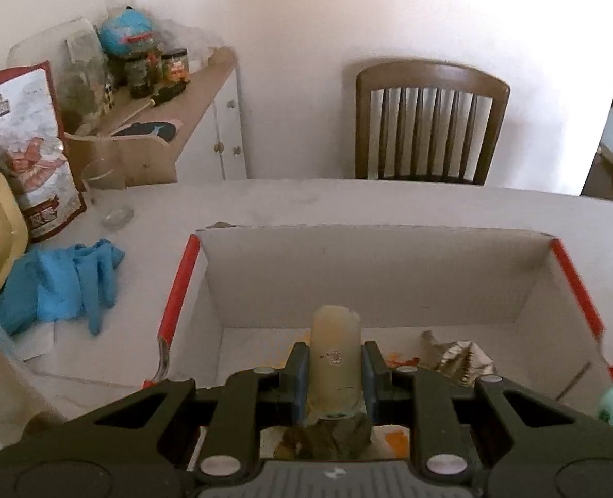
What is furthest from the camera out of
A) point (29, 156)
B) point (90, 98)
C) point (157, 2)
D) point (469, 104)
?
point (469, 104)

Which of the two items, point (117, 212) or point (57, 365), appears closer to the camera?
point (57, 365)

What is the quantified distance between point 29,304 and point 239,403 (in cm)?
35.8

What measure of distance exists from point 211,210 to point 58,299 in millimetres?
217

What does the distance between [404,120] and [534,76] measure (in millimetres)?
469

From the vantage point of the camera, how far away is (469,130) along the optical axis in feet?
3.368

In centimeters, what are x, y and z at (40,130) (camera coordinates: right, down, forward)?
(-32.6, -14.5, 37.2)

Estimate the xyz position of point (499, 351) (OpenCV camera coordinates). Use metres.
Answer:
(0.167, 0.090, 0.298)

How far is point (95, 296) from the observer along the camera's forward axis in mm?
336

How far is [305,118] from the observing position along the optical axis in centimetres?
109.8

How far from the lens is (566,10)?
80.1cm

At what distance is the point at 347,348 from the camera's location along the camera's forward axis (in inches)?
5.55

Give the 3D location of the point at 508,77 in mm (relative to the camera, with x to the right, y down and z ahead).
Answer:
(609, -534, 982)

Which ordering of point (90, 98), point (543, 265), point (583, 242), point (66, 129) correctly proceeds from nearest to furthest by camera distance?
1. point (543, 265)
2. point (583, 242)
3. point (66, 129)
4. point (90, 98)

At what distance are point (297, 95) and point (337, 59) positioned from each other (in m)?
0.158

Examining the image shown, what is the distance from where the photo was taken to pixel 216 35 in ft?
3.041

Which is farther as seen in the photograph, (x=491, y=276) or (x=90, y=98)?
(x=90, y=98)

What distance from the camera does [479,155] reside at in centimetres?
106.3

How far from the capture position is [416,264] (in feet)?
0.916

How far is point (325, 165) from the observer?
3.943 ft

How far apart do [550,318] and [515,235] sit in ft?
0.237

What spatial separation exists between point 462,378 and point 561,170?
1337 millimetres

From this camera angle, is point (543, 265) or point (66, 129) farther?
point (66, 129)
